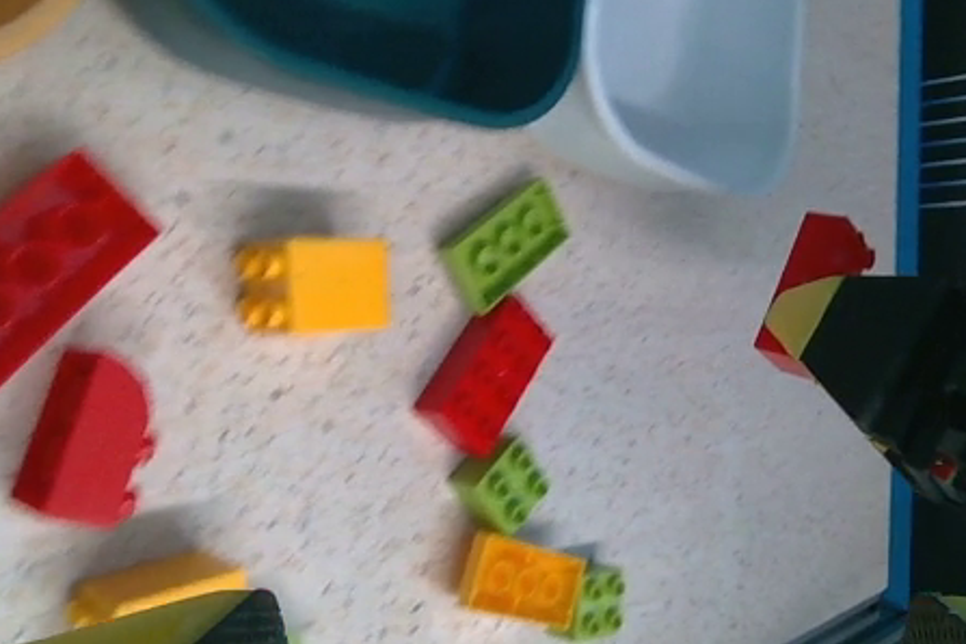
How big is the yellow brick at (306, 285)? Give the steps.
True size ≈ 4.8 cm
Edges: (241, 289), (388, 281)
Apparent size = √((388 − 241)² + (289 − 281)²) = 147 px
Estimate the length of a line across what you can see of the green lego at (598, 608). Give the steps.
True size ≈ 3.7 cm
Edges: (581, 640), (620, 570)
Apparent size = √((620 − 581)² + (640 − 570)²) = 80 px
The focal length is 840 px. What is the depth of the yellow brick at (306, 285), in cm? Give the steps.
Depth = focal length × true size / apparent size = 840 × 4.8 / 147 = 27.4 cm
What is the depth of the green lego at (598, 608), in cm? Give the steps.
Depth = focal length × true size / apparent size = 840 × 3.7 / 80 = 38.9 cm
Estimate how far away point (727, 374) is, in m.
0.514
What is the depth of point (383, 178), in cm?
33.1
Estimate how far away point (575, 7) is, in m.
0.315
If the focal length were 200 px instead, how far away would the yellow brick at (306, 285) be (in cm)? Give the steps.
Depth = focal length × true size / apparent size = 200 × 4.8 / 147 = 6.5 cm
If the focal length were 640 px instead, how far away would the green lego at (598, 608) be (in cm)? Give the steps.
Depth = focal length × true size / apparent size = 640 × 3.7 / 80 = 29.6 cm
